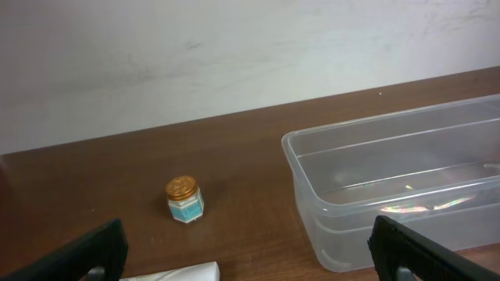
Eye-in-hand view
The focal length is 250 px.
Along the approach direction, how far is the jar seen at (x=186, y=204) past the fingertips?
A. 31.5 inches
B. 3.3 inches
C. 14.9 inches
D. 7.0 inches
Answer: D.
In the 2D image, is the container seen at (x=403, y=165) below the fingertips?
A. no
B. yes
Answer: A.
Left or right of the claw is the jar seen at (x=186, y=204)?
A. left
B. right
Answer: A.
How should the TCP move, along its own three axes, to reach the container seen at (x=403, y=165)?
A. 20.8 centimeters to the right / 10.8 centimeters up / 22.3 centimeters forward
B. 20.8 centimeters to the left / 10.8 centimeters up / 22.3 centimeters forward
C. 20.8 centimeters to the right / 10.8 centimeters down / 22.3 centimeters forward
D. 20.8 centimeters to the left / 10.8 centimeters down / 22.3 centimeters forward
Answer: C.
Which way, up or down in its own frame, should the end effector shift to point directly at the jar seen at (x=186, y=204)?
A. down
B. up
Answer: A.
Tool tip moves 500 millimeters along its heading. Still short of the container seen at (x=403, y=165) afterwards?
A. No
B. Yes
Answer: A.
